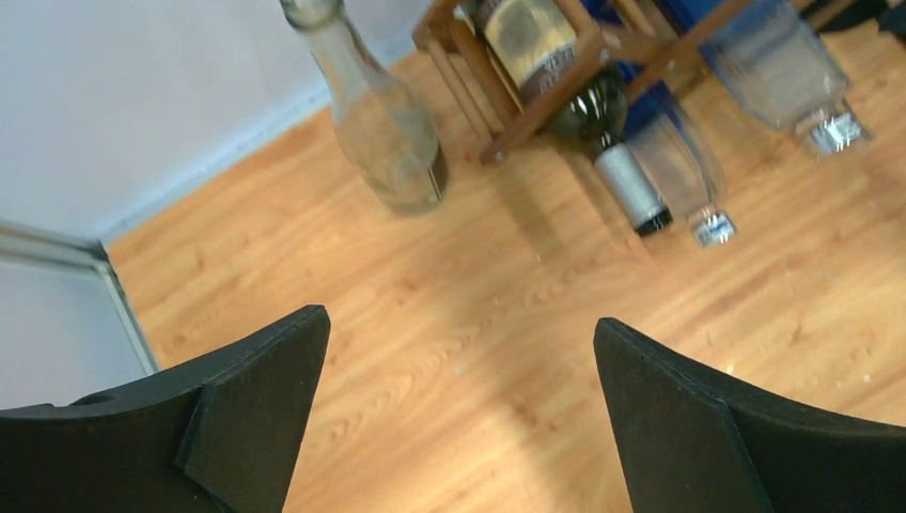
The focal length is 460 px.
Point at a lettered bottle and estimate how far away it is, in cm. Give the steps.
Location: (385, 130)
Opposite edges: (332, 114), (404, 84)
Size in the image = sqrt((404 - 332)**2 + (114 - 84)**2) = 78 px
Physical size ~ 5.8 cm
Depth = focal length * physical size / size in the image = 460 * 5.8 / 78 = 34.2 cm
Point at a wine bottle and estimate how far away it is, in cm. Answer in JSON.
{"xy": [524, 27], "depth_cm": 34.2}
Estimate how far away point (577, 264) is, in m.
0.492
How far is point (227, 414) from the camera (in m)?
0.088
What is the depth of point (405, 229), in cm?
51.8
